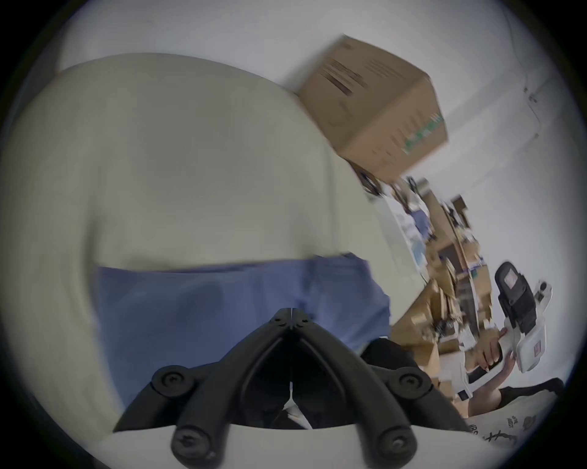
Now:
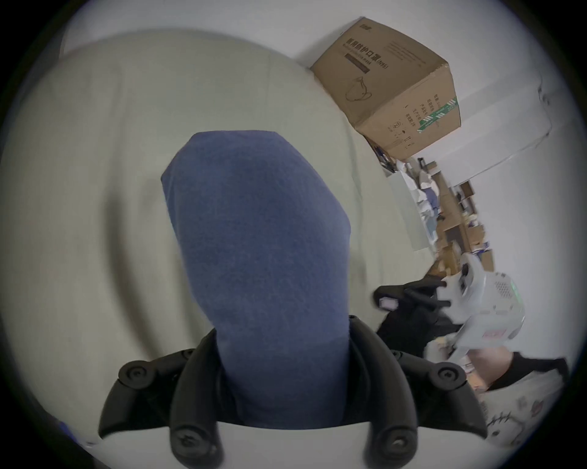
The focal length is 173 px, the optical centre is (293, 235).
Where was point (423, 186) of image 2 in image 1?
[411, 207]
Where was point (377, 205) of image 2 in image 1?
[357, 234]
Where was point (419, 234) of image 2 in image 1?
[406, 260]
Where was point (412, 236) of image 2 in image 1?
[397, 262]
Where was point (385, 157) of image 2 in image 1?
[370, 181]
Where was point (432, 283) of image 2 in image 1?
moved
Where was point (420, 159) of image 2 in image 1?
[409, 179]
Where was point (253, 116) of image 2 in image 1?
[223, 150]
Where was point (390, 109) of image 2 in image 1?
[372, 131]
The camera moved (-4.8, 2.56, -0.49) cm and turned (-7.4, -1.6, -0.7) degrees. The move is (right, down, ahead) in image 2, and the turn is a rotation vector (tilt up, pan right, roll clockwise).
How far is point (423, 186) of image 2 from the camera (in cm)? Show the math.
In image 1: (411, 207)
Lens distortion: too large to triangulate
Depth ≈ 78.9 cm
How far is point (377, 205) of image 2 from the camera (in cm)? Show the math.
In image 1: (357, 234)
Lens distortion: too large to triangulate
Depth ≈ 42.3 cm
